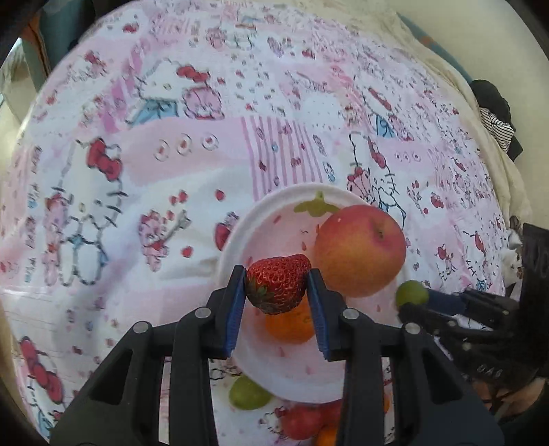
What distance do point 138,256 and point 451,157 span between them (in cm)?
57.4

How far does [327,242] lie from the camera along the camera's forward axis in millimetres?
160

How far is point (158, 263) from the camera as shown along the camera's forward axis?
5.42 inches

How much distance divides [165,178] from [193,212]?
41mm

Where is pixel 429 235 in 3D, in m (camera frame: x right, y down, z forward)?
(0.214, 0.022, 0.238)

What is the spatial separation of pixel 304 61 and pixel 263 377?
42.3 cm

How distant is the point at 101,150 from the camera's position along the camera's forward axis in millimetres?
135

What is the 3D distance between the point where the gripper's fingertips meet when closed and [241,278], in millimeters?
32

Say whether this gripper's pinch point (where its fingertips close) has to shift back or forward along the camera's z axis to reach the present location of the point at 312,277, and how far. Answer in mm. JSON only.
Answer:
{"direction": "back", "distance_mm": 24}

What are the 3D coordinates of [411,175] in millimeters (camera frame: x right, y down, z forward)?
(207, -68, 270)

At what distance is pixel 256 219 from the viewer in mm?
166

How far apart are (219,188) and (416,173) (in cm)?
29.3

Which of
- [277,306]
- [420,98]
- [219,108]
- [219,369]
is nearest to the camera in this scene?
[277,306]

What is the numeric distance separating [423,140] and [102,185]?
0.484 meters

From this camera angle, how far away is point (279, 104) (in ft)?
0.730

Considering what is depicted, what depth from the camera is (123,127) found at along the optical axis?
0.151 metres

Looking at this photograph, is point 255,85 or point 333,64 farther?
point 333,64

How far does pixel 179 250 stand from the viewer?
0.476 ft

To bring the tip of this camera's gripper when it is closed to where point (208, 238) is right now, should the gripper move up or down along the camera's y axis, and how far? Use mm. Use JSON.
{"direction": "up", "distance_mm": 21}

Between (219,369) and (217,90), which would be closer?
(219,369)

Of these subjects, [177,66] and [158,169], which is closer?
[158,169]

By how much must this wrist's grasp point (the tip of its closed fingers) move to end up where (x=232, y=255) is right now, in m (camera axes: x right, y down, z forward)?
(-0.031, -0.010, 0.017)

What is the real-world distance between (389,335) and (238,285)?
7.2 centimetres

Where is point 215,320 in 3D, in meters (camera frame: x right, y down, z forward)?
(-0.024, 0.040, 0.074)

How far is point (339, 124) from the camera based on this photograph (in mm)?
252

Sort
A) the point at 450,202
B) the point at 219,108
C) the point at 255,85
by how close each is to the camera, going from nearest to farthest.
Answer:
the point at 219,108 → the point at 255,85 → the point at 450,202

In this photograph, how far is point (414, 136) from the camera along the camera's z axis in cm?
30.5
